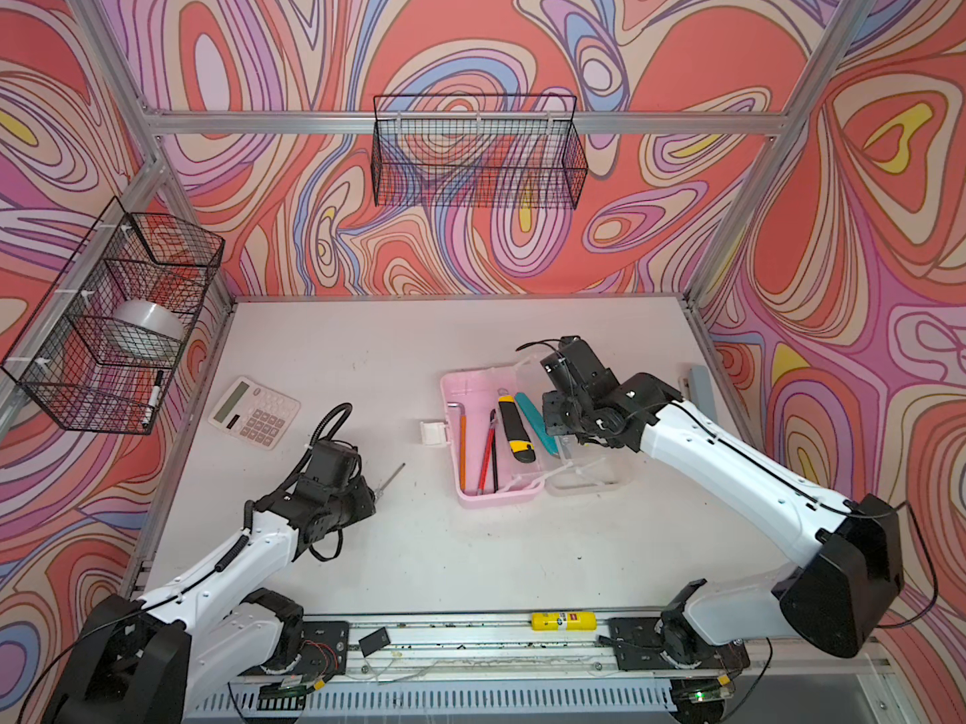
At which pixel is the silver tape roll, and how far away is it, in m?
(138, 317), 0.749 m
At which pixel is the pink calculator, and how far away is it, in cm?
(251, 410), 99.9 cm
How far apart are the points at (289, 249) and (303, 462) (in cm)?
63.3
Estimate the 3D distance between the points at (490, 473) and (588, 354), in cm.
39.4
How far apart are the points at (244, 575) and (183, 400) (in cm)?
67.6
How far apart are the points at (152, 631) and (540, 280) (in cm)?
104.2
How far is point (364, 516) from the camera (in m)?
0.775
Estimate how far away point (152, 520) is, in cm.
92.5
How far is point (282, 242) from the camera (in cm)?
114.9
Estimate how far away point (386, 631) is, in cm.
76.4
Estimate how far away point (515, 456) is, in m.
0.873
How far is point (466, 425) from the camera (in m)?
1.003
